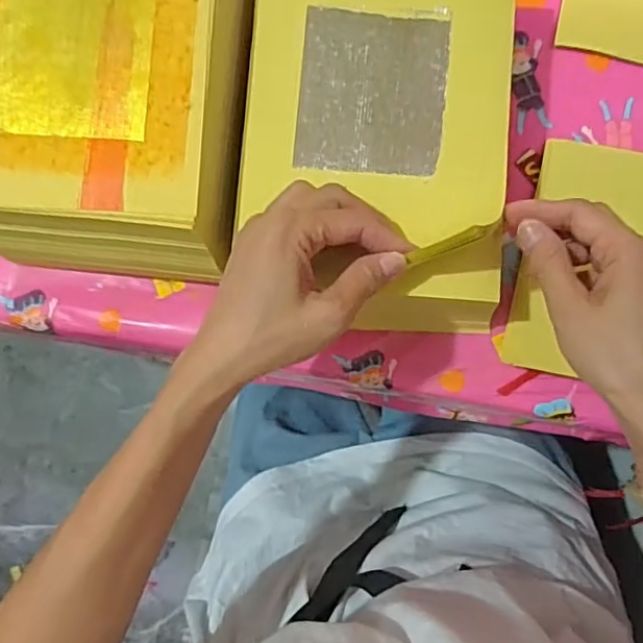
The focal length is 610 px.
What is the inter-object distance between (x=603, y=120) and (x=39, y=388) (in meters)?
1.176

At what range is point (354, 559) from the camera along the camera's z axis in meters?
0.463

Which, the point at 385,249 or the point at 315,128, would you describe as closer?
the point at 385,249

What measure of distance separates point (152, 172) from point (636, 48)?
351 mm

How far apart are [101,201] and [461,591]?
318 millimetres

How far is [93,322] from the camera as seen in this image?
18.14 inches

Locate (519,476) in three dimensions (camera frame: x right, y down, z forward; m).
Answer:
(0.187, 0.146, 0.542)

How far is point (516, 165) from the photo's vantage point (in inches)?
17.09

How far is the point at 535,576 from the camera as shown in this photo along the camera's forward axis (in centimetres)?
42.6

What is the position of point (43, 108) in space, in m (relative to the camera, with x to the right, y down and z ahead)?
(-0.154, -0.119, 0.377)

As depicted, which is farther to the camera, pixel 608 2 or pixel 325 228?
pixel 608 2

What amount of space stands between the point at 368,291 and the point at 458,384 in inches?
5.06

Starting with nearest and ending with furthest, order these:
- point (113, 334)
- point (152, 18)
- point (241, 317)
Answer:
point (241, 317), point (152, 18), point (113, 334)

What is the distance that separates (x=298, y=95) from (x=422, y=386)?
0.680 ft

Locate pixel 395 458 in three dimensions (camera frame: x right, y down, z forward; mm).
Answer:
(77, 137, 594)

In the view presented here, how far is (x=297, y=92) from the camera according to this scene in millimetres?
391

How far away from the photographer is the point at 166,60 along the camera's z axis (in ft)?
1.220

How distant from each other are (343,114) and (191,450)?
0.221 m

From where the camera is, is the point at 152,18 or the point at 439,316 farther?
the point at 439,316

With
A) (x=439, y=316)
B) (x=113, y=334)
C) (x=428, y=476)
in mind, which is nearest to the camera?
(x=439, y=316)

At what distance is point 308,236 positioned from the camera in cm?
31.6

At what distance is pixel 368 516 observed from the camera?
0.535 m

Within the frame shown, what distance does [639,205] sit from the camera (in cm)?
39.9
